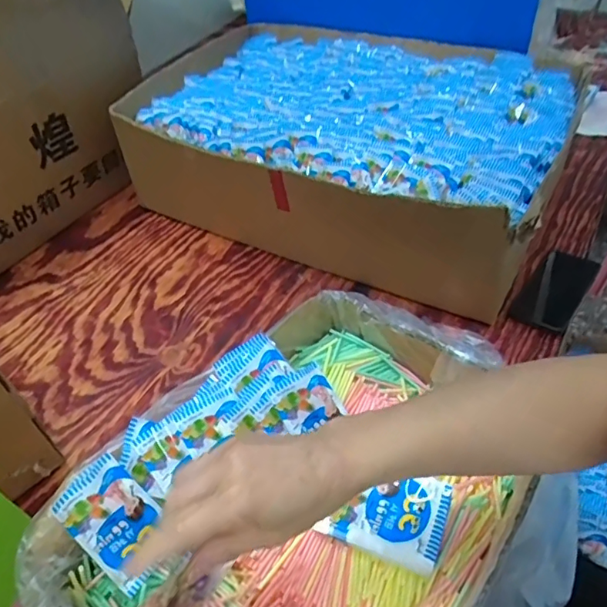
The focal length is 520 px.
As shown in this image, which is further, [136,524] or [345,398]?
[345,398]

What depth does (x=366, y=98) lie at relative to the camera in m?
0.996

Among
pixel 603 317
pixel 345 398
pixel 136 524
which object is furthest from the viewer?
pixel 603 317

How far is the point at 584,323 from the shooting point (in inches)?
62.06

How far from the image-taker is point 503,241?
0.636 m

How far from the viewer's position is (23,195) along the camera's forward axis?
35.52 inches

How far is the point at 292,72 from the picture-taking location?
1.103 m

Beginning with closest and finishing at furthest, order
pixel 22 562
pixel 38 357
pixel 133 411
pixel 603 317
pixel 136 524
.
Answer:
pixel 22 562, pixel 136 524, pixel 133 411, pixel 38 357, pixel 603 317

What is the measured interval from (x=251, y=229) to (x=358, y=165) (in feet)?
0.700

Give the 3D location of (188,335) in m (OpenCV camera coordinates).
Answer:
(-0.174, 0.048, 0.787)

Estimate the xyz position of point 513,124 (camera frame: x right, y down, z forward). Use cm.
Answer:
(35.4, -30.2, 87.6)

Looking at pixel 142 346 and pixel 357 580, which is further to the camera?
pixel 142 346

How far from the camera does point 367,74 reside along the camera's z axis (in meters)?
1.058

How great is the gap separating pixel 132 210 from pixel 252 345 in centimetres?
62.5

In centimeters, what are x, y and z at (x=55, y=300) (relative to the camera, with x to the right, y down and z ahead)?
(-41.4, -0.6, 86.7)

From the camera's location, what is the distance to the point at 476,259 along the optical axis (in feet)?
2.110

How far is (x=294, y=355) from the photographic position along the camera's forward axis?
1.972ft

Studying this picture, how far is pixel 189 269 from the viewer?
2.962ft

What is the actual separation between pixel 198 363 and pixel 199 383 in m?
0.230

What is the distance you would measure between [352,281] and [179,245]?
1.074 feet

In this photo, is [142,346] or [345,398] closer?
[345,398]

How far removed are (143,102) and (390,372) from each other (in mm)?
725

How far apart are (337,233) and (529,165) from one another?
11.65 inches
